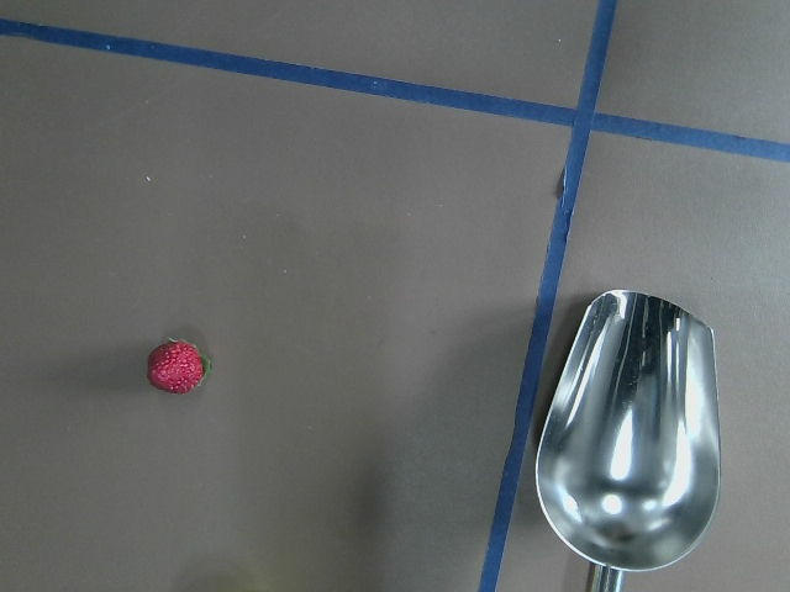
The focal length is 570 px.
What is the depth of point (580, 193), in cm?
33.2
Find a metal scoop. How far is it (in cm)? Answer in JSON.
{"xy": [630, 461], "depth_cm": 31.7}
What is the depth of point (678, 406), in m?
0.32
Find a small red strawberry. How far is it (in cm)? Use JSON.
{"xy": [179, 369], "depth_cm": 33.5}
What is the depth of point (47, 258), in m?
0.36
